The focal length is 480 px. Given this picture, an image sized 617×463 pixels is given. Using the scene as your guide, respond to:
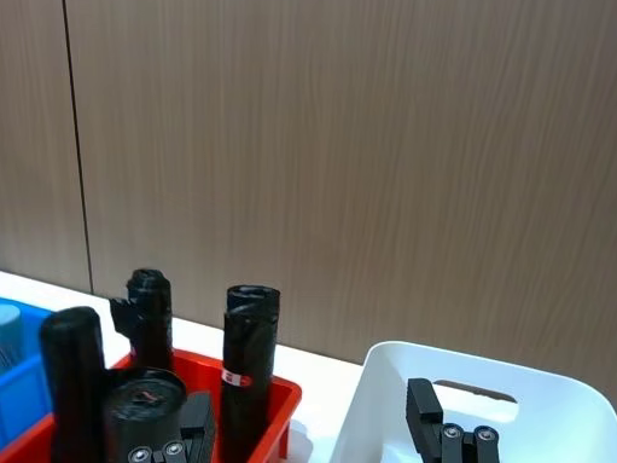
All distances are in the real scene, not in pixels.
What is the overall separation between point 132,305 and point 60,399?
0.100 meters

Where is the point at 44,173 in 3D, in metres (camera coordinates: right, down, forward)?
(-0.383, -0.084, 0.681)

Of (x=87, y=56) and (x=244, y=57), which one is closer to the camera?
(x=244, y=57)

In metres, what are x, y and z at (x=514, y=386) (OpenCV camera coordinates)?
(0.181, 0.136, 0.413)

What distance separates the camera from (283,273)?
60.3cm

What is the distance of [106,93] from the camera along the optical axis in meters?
0.612

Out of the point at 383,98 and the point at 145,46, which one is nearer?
the point at 383,98

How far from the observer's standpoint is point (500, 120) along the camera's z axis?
0.473 metres

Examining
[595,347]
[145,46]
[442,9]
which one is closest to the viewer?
[442,9]

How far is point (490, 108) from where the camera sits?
473 mm

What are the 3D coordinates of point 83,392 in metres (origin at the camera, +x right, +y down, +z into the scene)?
(-0.163, 0.117, 0.335)

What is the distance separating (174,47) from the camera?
56.4 centimetres

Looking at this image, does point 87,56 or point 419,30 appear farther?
point 87,56

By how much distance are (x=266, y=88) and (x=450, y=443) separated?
474 millimetres

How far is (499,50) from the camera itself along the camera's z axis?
0.457 metres

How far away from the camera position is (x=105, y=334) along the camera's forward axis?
0.625m

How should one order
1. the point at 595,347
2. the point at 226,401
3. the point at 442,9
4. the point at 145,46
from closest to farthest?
1. the point at 226,401
2. the point at 442,9
3. the point at 595,347
4. the point at 145,46

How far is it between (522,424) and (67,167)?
642 mm

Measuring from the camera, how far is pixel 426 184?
1.687ft

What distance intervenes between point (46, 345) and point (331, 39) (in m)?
0.392

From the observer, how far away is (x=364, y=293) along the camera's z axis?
57.5cm

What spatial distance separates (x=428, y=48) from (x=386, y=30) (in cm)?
4.5

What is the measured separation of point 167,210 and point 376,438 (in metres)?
0.386
